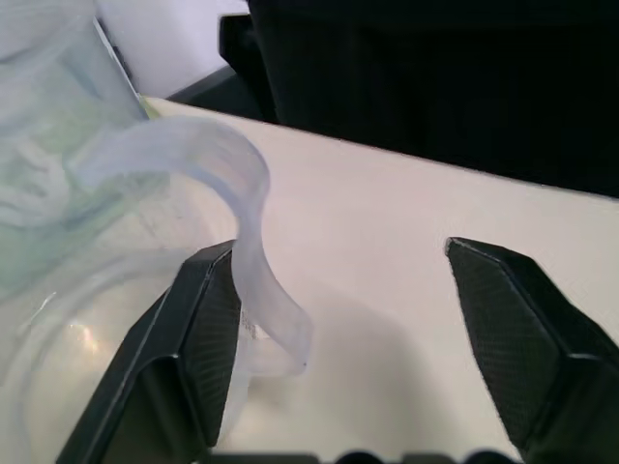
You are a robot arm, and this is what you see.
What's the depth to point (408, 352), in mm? Approximately 125 mm.
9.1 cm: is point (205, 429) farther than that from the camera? No.
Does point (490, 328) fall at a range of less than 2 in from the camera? No.
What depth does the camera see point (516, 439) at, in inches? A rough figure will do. Approximately 3 in.
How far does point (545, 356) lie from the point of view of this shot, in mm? Approximately 61 mm.
